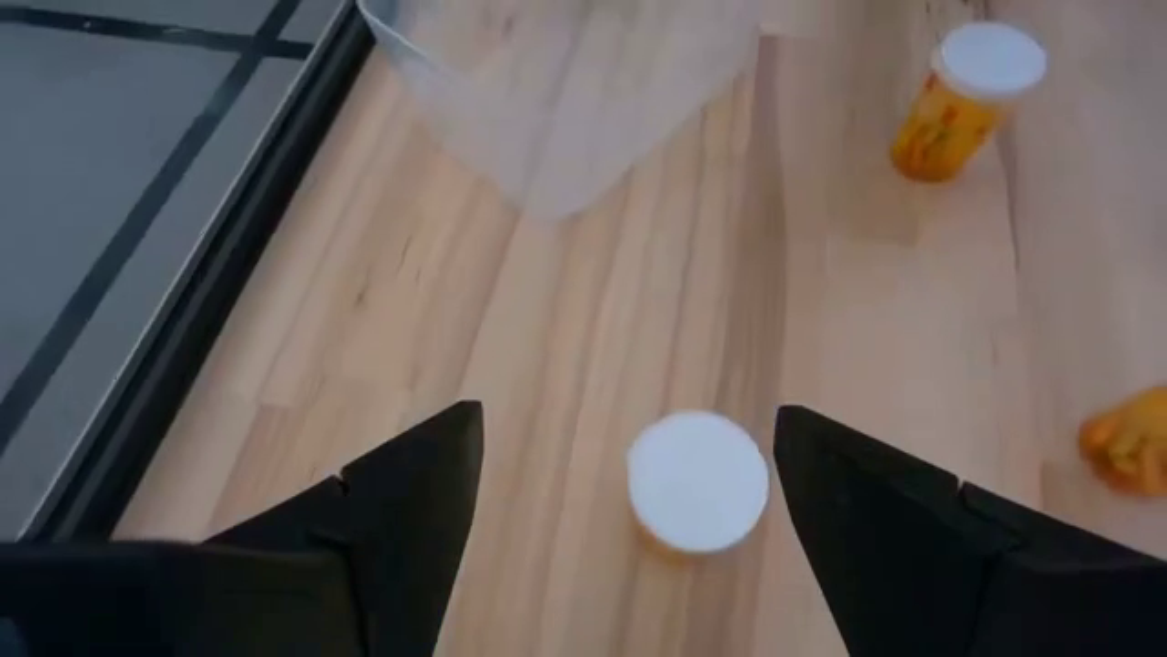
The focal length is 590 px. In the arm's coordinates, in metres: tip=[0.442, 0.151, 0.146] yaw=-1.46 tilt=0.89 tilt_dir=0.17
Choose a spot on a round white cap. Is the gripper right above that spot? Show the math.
Round white cap: at (699, 473)
Where the gripper would land: (642, 536)
Offset right in the image ~ 0.019 m
Offset up in the image ~ 0.019 m
Image right, in the arm's axes = (cos(yaw), sin(yaw)) = (cos(-1.46), sin(-1.46)) = (0.111, -0.994)
Image up, in the arm's axes = (-sin(yaw), cos(yaw)) = (0.994, 0.111)
Move = offset right * image right + offset up * image up = 0.019 * (0.111, -0.994) + 0.019 * (0.994, 0.111) = (0.021, -0.017) m
Target = tip + move = (0.442, 0.151) + (0.021, -0.017) = (0.463, 0.134) m
Length of the move = sqrt(0.021**2 + (-0.017)**2) = 0.027 m
Lined up (within 0.02 m)? 0.027 >= 0.02, so no
